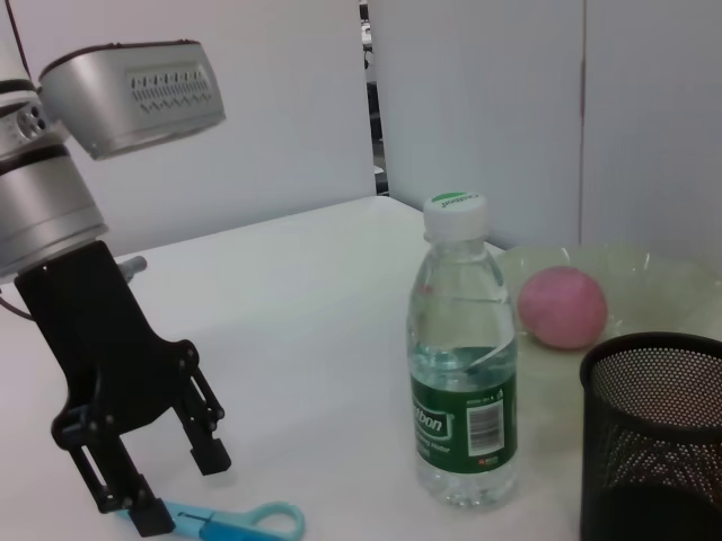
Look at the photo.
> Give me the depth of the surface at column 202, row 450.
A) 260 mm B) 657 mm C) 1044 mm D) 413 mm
D) 413 mm
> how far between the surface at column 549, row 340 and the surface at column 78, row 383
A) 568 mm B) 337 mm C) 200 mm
B) 337 mm
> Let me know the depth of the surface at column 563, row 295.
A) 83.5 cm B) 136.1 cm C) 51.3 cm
C) 51.3 cm
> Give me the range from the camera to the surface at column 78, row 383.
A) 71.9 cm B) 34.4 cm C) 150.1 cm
B) 34.4 cm
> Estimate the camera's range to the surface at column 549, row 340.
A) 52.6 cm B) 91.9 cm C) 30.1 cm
A) 52.6 cm
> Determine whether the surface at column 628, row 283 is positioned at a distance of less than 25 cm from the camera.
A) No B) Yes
A) No
